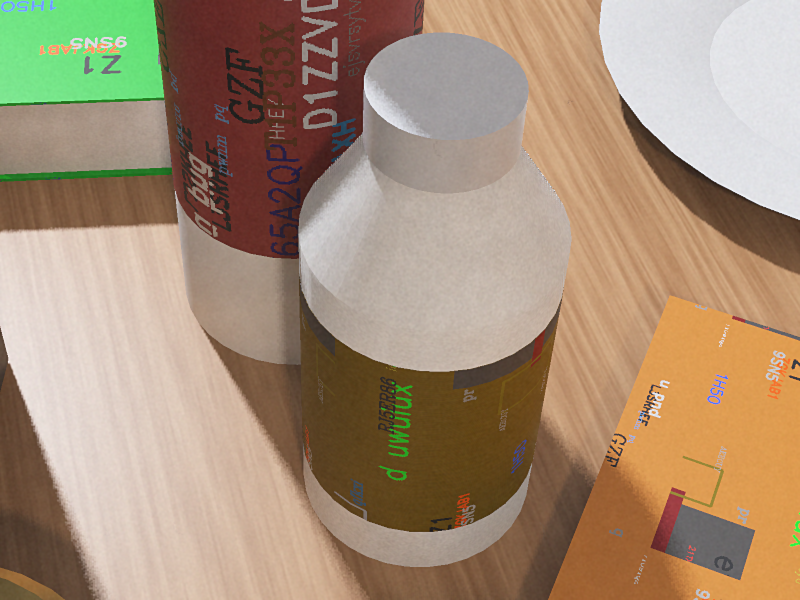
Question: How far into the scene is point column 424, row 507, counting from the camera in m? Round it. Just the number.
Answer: 0.32

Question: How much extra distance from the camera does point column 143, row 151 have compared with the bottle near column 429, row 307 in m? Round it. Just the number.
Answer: 0.14

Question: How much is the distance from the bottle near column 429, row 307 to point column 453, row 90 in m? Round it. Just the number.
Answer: 0.04

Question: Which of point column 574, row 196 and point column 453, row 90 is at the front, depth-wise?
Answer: point column 453, row 90

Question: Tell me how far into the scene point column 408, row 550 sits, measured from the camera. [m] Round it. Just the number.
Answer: 0.33

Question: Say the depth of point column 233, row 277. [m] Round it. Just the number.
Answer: 0.36

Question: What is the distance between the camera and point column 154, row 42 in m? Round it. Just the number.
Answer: 0.41

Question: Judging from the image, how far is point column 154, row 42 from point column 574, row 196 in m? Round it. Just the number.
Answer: 0.13

